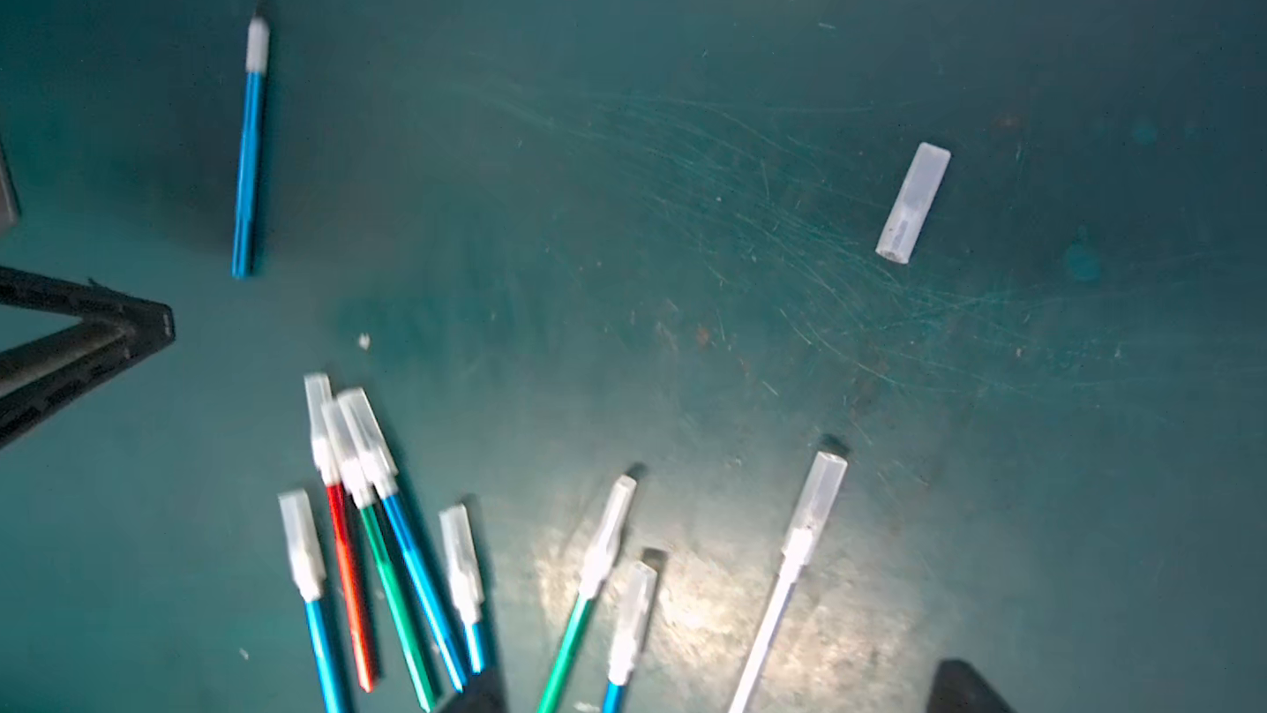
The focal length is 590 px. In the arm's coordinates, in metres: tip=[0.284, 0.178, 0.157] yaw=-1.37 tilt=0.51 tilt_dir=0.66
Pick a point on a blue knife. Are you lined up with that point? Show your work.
Blue knife: pixel (464, 571)
Going straight down, the gripper lands at: (795, 506)
Offset right in the image: about -0.147 m
Offset up in the image: about -0.035 m
Image right, in the arm's axes = (cos(yaw), sin(yaw)) = (cos(-1.37), sin(-1.37)) = (0.199, -0.980)
Image up, in the arm's axes = (-sin(yaw), cos(yaw)) = (0.980, 0.199)
Move = offset right * image right + offset up * image up = -0.147 * (0.199, -0.980) + (-0.035) * (0.980, 0.199) = (-0.064, 0.137) m
Goal = tip + move = (0.284, 0.178) + (-0.064, 0.137) = (0.220, 0.315) m
Distance to move = sqrt((-0.064)^2 + 0.137^2) = 0.151 m
Lined up (within 0.02 m)? 0.151 >= 0.02, so no
